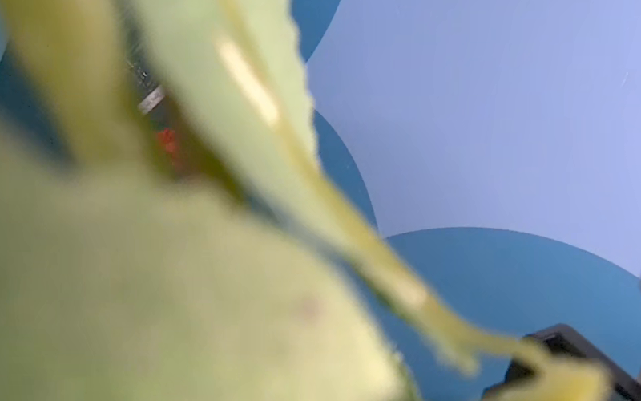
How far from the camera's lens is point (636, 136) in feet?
1.73

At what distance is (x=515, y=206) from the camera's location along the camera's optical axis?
588 mm

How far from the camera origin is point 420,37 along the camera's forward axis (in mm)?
602

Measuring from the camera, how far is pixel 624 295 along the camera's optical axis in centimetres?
55.8

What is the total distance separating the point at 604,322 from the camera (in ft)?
1.88

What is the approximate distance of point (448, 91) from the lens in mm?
598

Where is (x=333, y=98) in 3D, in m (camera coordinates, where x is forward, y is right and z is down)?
(0.657, 0.014, -0.106)

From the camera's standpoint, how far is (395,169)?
64.0 cm

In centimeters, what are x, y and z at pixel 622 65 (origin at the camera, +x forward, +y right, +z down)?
(52.3, 27.6, -11.1)

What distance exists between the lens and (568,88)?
1.796 feet

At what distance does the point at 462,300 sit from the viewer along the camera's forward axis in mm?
631

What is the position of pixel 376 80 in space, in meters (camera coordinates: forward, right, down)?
(0.631, 0.061, -0.120)
